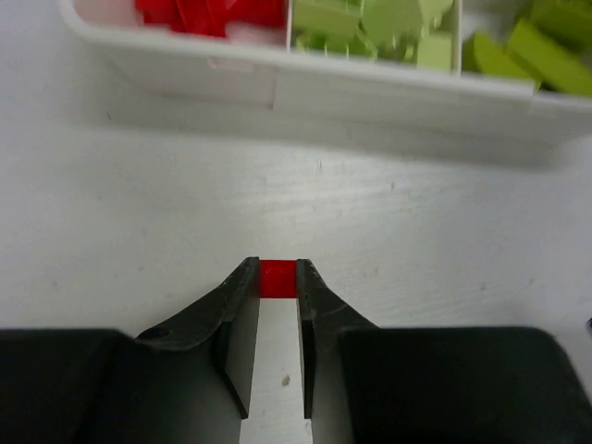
camera-nearest of pixel <79, 277> and pixel <549, 187>: Pixel <79, 277>.
pixel <345, 223> camera depth: 214 mm.
straight-line distance pixel <527, 321> to pixel <345, 223>: 132 mm.
pixel <270, 401> depth from viewpoint: 199 mm.
lens-to-pixel <294, 137> distance: 214 mm.
